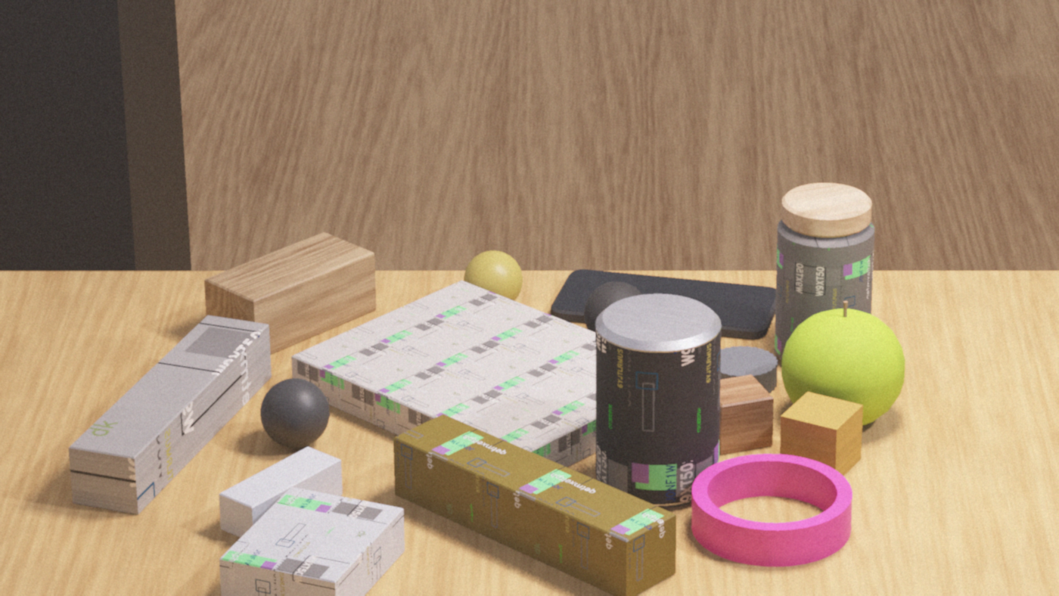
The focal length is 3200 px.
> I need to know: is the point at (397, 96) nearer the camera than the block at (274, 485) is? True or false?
False
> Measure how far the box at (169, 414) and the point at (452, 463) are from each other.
Approx. 0.18 m
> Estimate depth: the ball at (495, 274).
Approx. 2.13 m
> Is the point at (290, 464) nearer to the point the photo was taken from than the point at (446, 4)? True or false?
True
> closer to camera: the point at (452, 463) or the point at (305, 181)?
The point at (452, 463)
